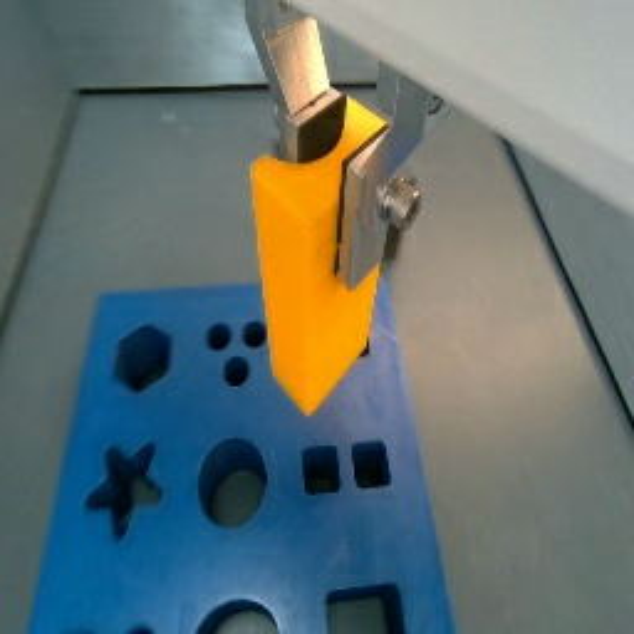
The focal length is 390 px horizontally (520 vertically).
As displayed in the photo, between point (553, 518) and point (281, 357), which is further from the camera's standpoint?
point (553, 518)

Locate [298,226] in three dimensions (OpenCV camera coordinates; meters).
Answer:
(-0.004, -0.023, 0.128)

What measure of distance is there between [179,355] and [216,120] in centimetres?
29.1

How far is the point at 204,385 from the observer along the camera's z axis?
27.0 centimetres

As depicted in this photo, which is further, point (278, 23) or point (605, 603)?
point (605, 603)

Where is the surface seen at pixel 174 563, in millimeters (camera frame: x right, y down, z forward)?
(-77, 105, 220)

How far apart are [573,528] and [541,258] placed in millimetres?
207

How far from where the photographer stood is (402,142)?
0.10m

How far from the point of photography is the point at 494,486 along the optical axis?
29.8cm

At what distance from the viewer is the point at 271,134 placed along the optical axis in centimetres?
47.4

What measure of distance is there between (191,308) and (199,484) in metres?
0.10

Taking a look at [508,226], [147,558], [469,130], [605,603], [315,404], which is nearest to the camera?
[315,404]

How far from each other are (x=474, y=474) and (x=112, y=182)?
1.386ft

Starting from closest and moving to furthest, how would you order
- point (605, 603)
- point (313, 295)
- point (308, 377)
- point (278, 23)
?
1. point (278, 23)
2. point (313, 295)
3. point (308, 377)
4. point (605, 603)

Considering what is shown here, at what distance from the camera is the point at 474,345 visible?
35.3cm

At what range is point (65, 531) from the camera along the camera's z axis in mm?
225

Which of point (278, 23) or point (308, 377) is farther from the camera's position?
point (308, 377)

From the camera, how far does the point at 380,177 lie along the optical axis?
0.12m

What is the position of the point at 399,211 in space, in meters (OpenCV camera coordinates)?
(0.027, -0.024, 0.117)

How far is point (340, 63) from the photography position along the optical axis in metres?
0.52

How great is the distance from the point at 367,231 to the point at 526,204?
1.271ft

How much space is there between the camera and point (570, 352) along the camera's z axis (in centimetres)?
35.4
